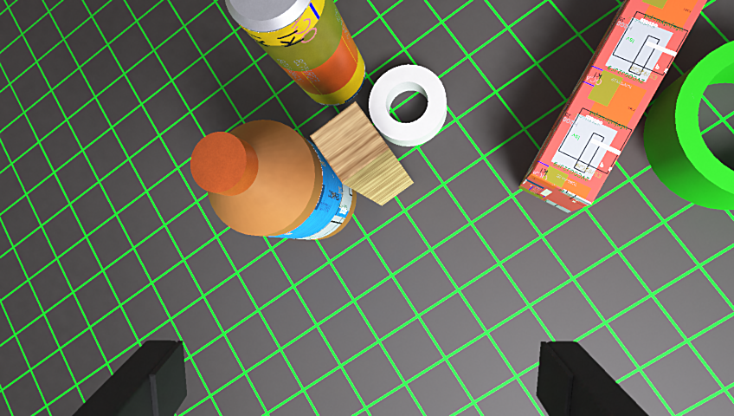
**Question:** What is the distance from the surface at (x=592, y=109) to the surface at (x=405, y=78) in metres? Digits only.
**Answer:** 0.132

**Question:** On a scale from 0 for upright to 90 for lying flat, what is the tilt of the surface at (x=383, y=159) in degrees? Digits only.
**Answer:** 0

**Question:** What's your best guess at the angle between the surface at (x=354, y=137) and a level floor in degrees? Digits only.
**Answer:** 0

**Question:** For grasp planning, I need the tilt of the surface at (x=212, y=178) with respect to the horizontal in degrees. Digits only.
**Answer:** 0

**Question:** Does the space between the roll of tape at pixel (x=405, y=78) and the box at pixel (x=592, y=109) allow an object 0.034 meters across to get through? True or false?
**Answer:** True.

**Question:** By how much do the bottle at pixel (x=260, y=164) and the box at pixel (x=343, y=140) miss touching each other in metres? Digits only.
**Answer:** 0.007

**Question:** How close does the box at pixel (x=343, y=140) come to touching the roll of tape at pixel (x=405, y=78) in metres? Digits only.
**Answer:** 0.006

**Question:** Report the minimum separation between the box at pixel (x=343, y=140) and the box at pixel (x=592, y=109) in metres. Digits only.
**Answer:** 0.077

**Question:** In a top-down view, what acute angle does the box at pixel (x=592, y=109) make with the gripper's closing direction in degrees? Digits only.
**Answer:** 60

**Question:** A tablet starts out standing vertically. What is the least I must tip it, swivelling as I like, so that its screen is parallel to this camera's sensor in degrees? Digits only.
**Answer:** 77

